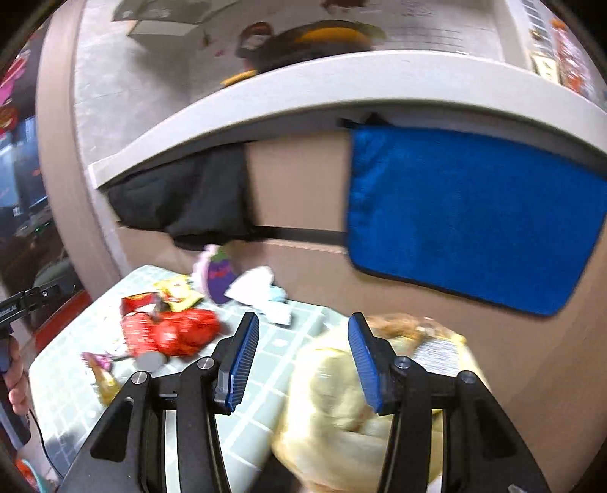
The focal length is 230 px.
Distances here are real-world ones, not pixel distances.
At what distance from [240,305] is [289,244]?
0.15 meters

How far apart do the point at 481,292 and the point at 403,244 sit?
5.02 inches

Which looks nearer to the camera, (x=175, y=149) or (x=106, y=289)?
(x=175, y=149)

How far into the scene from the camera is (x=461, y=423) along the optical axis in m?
0.05

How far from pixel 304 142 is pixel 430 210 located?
16.4 cm

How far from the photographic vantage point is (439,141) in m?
0.18

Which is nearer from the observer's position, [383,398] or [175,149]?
[383,398]

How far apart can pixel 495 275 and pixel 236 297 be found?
0.39m

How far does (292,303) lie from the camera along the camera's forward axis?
0.39 metres

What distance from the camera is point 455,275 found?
240 millimetres

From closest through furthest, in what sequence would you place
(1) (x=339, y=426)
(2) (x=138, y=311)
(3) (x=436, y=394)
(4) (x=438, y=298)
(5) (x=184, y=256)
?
(3) (x=436, y=394) → (1) (x=339, y=426) → (4) (x=438, y=298) → (2) (x=138, y=311) → (5) (x=184, y=256)

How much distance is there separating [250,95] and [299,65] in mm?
71

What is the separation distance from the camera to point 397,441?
4.3 centimetres

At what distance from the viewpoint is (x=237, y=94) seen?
0.745 ft

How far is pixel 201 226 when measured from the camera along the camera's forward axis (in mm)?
365

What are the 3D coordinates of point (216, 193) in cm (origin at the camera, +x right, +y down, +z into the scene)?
(-12.9, -9.5, 32.7)

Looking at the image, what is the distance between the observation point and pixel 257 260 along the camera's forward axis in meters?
0.39

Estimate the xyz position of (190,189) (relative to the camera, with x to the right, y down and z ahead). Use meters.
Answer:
(-0.197, -0.120, 0.366)

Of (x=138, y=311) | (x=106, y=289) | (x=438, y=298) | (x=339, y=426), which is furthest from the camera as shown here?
(x=106, y=289)

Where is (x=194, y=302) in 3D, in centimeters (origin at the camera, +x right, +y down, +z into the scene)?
(-20.6, 8.7, 40.6)

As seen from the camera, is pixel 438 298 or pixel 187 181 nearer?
pixel 438 298

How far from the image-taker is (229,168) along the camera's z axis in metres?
0.30

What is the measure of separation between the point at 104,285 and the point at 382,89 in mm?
1089
